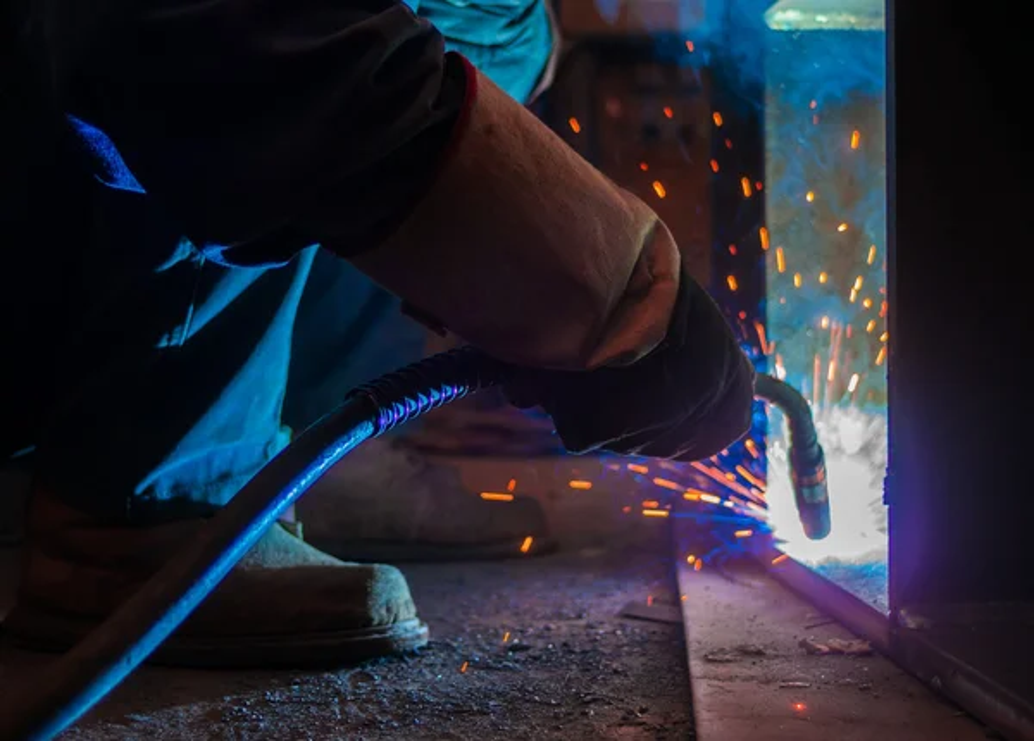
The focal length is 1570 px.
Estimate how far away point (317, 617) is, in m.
1.224
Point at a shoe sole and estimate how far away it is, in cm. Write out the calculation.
Position in the image: (429, 550)
Endpoints: (307, 541), (555, 548)
Apparent span = √((555 - 307)² + (548 - 541)²) = 248 px
True span ≈ 26.9 cm
Distance from the camera = focal length · true span / apparent span = 1570 · 26.9 / 248 = 170.3 cm
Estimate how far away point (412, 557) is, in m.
1.694
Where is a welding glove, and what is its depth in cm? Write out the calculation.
Position in the image: (569, 290)
Endpoints: (442, 169), (724, 445)
Apparent span = √((724 - 442)² + (445 - 169)²) = 395 px
True span ≈ 24.8 cm
Distance from the camera = focal length · true span / apparent span = 1570 · 24.8 / 395 = 98.6 cm
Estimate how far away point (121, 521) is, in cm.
123.1
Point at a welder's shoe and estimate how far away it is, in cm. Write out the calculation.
Position in the image: (417, 512)
Endpoints: (304, 498), (548, 533)
Apparent span = √((548 - 304)² + (533 - 498)²) = 246 px
True span ≈ 27.1 cm
Distance from the camera = focal length · true span / apparent span = 1570 · 27.1 / 246 = 173.0 cm
